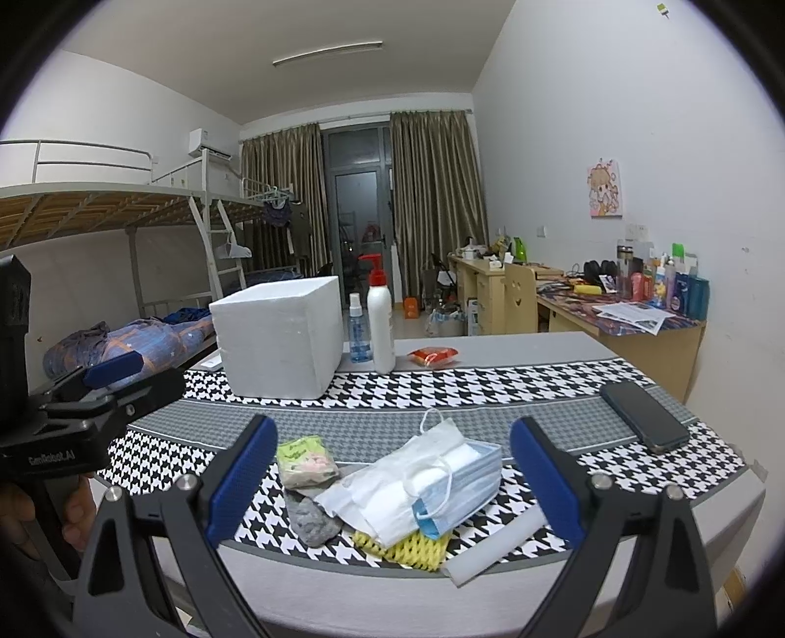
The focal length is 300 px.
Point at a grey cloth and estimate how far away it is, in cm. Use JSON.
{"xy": [314, 528], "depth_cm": 20.0}
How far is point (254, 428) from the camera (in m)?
0.097
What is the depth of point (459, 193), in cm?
360.0
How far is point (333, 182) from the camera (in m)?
3.775
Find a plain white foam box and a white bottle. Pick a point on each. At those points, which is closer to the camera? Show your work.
Plain white foam box: pixel (279, 333), depth ≈ 40.8 cm
White bottle: pixel (380, 302), depth ≈ 48.2 cm
Depths: 40.8 < 48.2
Closer: plain white foam box
